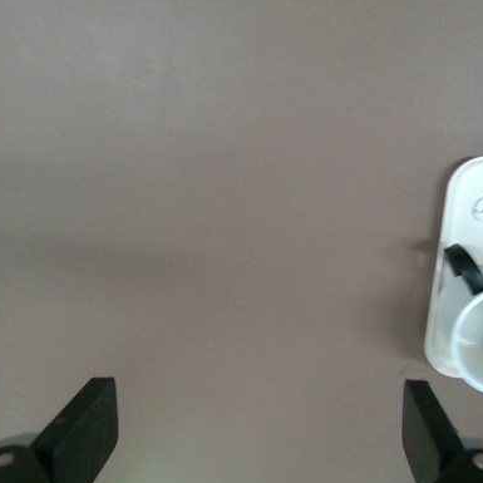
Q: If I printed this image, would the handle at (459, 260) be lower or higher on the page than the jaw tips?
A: The handle at (459, 260) is higher in the image.
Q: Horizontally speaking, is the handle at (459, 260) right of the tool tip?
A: yes
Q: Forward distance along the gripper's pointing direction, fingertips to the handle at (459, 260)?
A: About 0.254 metres along the axis.
